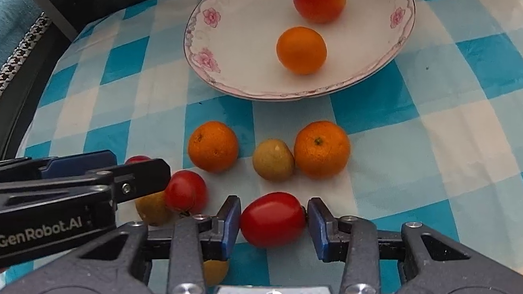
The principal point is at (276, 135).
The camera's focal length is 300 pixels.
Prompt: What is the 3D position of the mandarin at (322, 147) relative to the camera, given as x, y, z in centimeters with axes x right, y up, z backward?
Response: (2.7, -0.6, -16.0)

